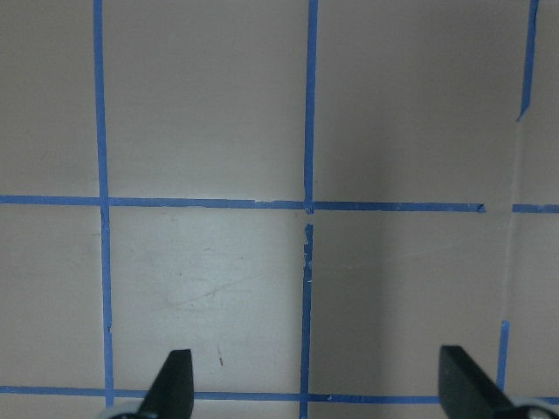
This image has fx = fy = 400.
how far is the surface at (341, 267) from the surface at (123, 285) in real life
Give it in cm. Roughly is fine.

26 centimeters

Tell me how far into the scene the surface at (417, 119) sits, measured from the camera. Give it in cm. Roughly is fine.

46 centimeters

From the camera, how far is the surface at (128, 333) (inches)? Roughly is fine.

19 inches

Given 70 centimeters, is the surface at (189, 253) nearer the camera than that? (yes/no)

yes

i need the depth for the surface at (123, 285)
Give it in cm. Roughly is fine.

49 centimeters

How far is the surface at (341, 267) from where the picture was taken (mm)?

481 millimeters

